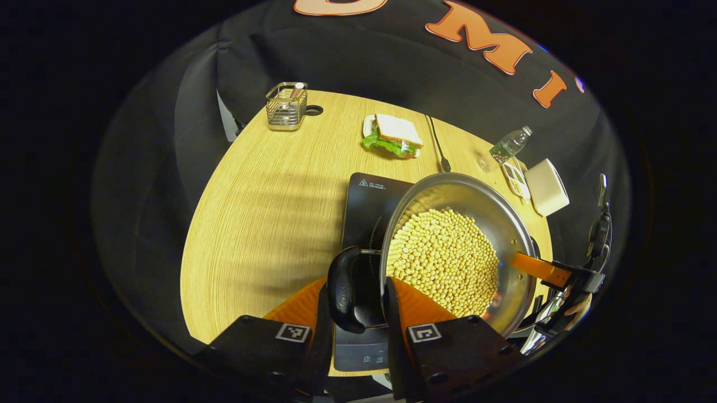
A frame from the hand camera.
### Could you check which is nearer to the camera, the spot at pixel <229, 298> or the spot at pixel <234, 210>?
the spot at pixel <229, 298>

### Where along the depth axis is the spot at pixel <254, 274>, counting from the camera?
198 millimeters

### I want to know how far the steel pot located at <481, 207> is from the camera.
225 millimeters

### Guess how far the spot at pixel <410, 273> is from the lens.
175 millimeters

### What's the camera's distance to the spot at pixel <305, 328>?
65 millimeters

